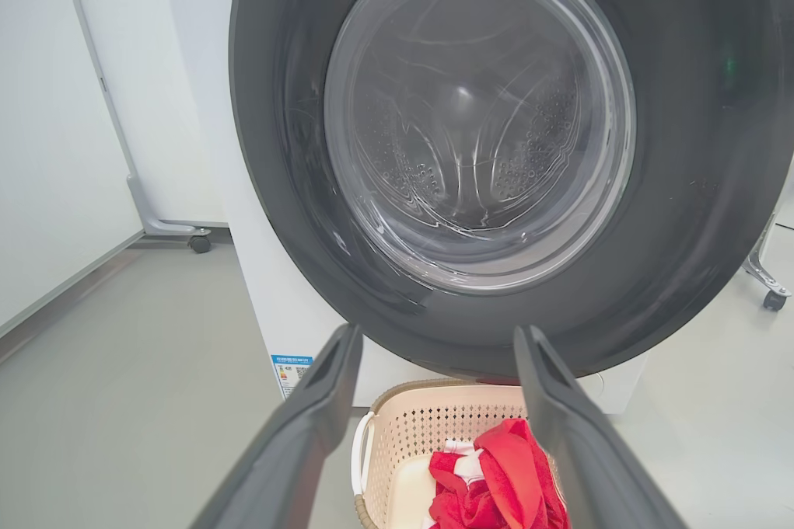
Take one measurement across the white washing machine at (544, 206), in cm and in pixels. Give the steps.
Actual span ≈ 51.6 cm
Opposite edges: (225, 206), (773, 206)
Span in the image = 773 - 225 = 548 px
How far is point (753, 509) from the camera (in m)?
0.513
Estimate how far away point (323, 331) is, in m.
0.533
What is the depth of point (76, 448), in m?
0.551
